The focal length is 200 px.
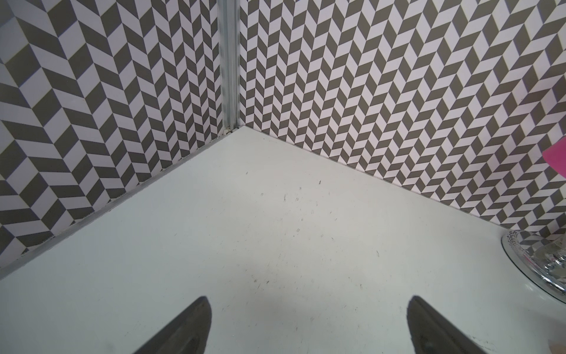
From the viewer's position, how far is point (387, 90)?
40.6 centimetres

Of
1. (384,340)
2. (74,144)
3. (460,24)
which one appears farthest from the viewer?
(460,24)

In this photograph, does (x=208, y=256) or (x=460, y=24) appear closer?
(x=208, y=256)

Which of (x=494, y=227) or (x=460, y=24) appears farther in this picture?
(x=494, y=227)

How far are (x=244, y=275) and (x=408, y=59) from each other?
0.446m

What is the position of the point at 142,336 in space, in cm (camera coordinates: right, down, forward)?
(-15.3, 12.5, 18.5)

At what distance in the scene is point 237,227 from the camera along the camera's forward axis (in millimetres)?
294

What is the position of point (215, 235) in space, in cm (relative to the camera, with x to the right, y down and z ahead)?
(-12.5, 5.6, 27.6)

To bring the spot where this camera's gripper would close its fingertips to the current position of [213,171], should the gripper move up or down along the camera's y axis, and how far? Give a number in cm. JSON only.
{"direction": "up", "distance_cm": 8.8}

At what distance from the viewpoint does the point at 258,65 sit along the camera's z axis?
449 mm

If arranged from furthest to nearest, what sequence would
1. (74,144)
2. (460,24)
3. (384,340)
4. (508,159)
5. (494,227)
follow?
(494,227) → (508,159) → (460,24) → (74,144) → (384,340)

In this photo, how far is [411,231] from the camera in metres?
0.382

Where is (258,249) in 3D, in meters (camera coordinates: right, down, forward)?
(-0.064, 0.073, 0.277)

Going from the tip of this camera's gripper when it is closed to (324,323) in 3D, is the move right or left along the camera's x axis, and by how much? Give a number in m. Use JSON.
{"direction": "right", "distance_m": 0.022}

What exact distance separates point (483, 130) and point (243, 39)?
53.0 cm

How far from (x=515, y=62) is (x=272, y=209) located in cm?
47.5

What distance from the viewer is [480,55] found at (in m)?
0.343

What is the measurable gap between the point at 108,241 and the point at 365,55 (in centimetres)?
49.2

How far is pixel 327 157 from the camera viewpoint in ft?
1.721

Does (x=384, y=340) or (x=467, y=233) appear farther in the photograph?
(x=467, y=233)

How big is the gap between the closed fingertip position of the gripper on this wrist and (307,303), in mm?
163

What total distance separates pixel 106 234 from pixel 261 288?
20.3 cm

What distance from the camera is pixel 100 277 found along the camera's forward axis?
0.211m

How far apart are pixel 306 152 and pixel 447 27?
32.8 cm

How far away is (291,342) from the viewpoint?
0.208 meters

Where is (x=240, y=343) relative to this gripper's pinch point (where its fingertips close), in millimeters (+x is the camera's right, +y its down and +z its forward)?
(-65, 89, 103)

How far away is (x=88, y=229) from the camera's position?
243mm
